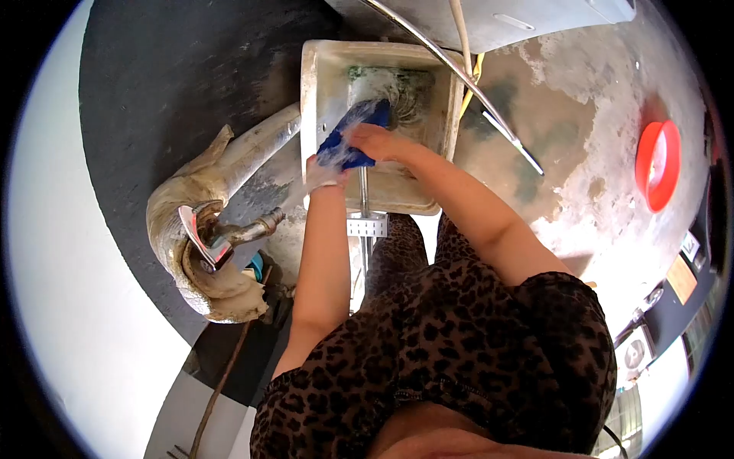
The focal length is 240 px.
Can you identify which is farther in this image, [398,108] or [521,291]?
[398,108]

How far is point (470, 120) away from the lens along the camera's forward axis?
0.912 meters

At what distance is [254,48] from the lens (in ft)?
1.139

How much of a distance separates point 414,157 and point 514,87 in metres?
0.874

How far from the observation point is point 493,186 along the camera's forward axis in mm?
1034

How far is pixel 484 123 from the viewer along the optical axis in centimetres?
91.0

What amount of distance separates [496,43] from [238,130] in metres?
0.747

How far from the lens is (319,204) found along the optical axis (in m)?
0.374

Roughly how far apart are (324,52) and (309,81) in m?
0.084

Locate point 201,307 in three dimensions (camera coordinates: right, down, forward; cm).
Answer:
(-13.8, 7.5, 14.9)

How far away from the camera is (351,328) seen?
0.983ft

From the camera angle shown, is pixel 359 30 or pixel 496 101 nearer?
pixel 359 30

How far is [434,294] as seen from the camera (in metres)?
0.274

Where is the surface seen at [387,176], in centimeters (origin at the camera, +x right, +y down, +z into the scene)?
(7.2, -14.7, 83.4)

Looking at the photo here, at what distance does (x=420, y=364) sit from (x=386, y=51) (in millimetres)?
622

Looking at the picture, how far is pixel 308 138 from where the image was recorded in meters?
0.562

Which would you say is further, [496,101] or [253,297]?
[496,101]

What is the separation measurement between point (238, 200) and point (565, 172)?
1.476 metres

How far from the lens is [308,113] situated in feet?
1.738

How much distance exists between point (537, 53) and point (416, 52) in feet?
2.571

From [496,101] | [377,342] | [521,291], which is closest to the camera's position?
[521,291]

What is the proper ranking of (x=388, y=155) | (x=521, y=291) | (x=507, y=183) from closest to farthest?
(x=521, y=291), (x=388, y=155), (x=507, y=183)

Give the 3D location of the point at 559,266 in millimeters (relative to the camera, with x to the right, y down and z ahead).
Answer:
(216, 55, 194)
